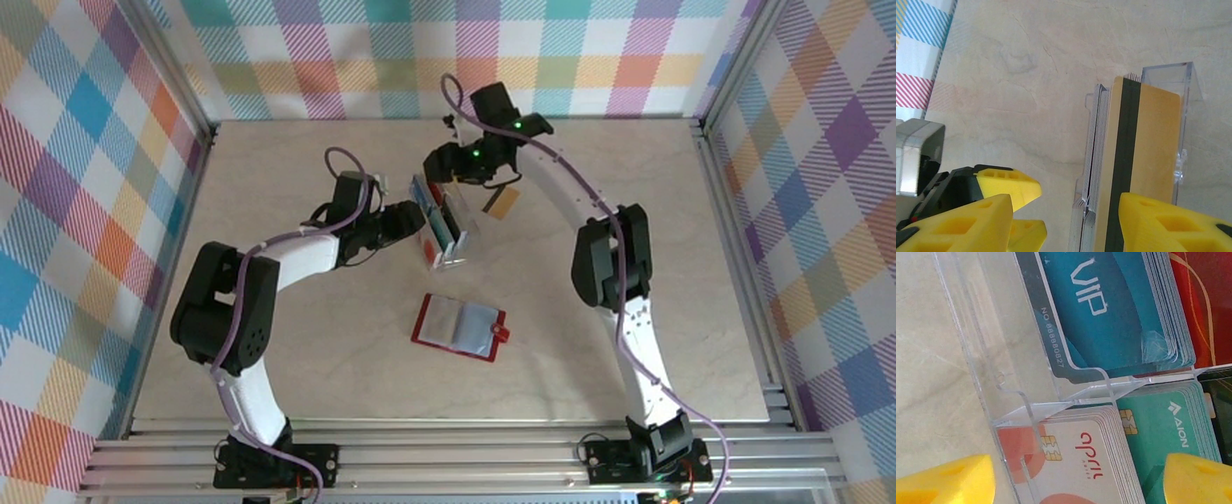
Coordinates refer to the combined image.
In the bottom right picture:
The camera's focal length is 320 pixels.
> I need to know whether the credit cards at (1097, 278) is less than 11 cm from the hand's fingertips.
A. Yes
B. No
A
